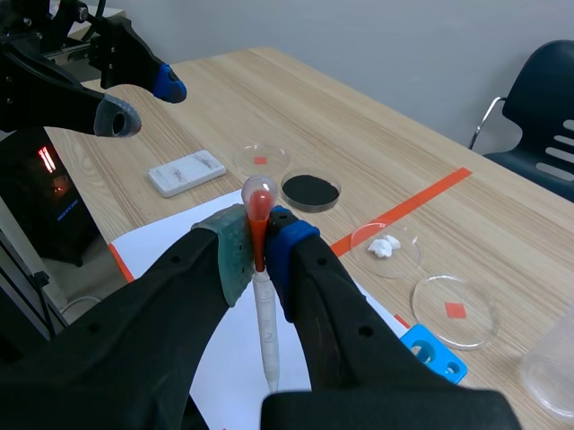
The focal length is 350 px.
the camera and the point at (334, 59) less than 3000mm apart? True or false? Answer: true
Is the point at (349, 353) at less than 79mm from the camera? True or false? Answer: true
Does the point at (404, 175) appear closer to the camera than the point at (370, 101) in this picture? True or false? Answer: true
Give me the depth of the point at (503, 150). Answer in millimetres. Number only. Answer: 1153
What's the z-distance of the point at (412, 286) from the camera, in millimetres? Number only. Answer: 418
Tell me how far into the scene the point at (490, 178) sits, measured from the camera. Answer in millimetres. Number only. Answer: 588
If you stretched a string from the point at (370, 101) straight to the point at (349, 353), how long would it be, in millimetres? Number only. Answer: 783
